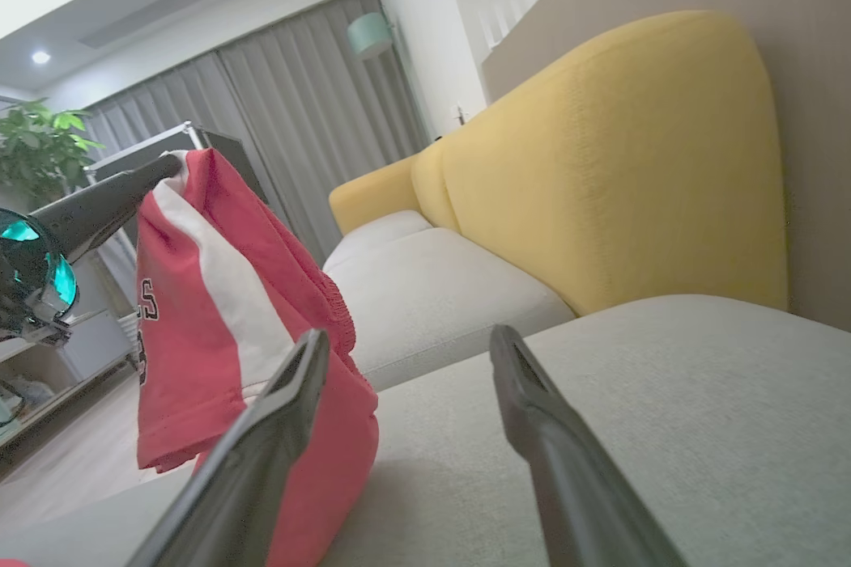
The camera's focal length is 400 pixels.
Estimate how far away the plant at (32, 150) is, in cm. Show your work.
True size ≈ 62.3 cm
Opposite edges: (18, 195), (47, 107)
Size in the image = √((47 - 18)² + (195 - 107)²) = 93 px
Distance from the camera = focal length · true size / size in the image = 400 · 62.3 / 93 = 268.0 cm
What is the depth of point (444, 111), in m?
2.49
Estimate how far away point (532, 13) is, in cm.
108.4
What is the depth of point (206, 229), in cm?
20.3
